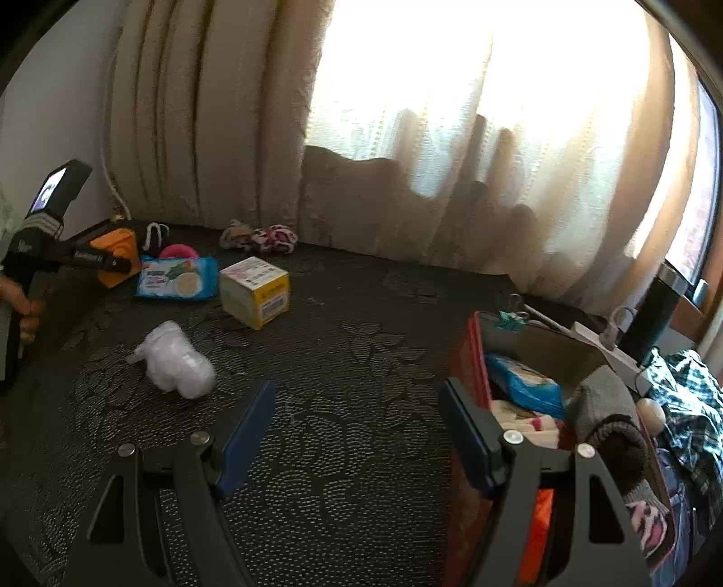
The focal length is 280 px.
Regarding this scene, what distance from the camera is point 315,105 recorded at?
322mm

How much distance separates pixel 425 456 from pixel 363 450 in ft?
0.140

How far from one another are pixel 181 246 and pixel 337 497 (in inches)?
12.34

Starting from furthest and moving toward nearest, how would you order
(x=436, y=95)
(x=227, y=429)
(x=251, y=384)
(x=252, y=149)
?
1. (x=252, y=149)
2. (x=436, y=95)
3. (x=251, y=384)
4. (x=227, y=429)

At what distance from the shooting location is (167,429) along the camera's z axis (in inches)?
5.54

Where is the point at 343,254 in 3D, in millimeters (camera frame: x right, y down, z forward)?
(-19, -80, 411)

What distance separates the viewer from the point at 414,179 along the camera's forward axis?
0.345 meters

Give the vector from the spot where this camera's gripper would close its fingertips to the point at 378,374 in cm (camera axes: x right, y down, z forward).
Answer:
(1.7, 1.8, 9.6)

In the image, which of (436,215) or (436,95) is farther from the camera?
(436,215)

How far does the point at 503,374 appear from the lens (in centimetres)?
17.9

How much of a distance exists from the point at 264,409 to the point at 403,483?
0.354 feet

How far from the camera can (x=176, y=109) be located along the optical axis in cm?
29.8

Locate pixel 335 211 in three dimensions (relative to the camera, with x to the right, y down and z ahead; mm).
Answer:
(-34, -153, 419)

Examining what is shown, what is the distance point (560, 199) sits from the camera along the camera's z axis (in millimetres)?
306

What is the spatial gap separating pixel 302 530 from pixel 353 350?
160 millimetres

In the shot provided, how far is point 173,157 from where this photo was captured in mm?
359

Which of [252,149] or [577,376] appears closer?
[577,376]

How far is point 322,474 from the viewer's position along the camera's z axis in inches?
5.69

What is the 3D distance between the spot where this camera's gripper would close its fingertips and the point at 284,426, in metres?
0.076

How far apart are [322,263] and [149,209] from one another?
408 mm

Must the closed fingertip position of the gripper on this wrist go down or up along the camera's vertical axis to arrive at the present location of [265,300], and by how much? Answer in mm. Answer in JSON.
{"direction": "up", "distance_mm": 44}

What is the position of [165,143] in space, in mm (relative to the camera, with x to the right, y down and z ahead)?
(-338, -291, 339)

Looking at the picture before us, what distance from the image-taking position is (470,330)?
0.687 ft

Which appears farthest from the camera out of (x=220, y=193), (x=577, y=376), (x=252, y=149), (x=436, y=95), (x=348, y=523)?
(x=220, y=193)

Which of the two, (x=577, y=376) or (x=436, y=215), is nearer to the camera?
(x=577, y=376)

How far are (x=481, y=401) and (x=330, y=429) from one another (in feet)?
0.326

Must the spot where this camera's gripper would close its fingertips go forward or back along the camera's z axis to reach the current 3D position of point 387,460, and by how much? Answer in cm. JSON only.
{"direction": "forward", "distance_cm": 3.0}
